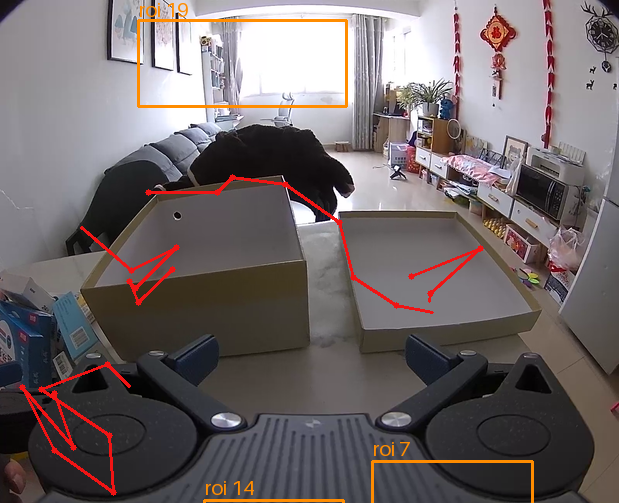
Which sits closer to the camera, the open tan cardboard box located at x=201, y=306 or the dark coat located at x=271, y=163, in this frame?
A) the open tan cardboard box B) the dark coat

A) the open tan cardboard box

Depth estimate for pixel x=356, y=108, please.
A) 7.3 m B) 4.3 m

B) 4.3 m

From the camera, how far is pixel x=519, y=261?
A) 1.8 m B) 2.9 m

A) 1.8 m

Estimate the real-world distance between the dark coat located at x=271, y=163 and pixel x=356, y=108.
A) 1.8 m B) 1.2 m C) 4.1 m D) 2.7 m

C) 4.1 m

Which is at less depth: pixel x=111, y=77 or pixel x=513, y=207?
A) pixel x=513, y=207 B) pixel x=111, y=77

B) pixel x=111, y=77

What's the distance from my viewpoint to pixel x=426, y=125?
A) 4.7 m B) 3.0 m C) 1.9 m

B) 3.0 m

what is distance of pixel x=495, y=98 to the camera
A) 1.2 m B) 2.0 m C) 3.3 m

B) 2.0 m

